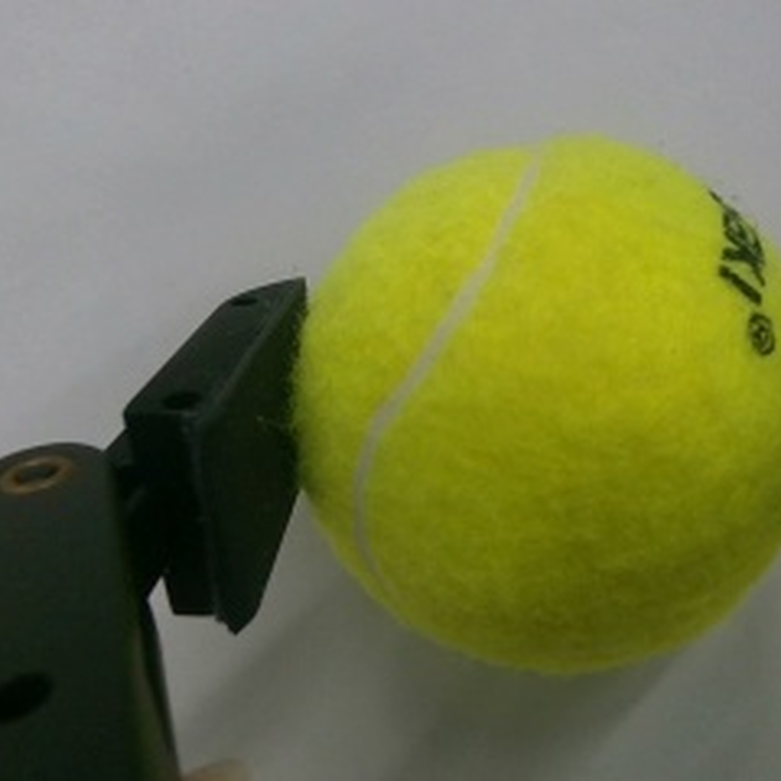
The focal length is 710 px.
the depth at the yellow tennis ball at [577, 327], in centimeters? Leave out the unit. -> 7.3
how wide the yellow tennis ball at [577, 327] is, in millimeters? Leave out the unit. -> 64
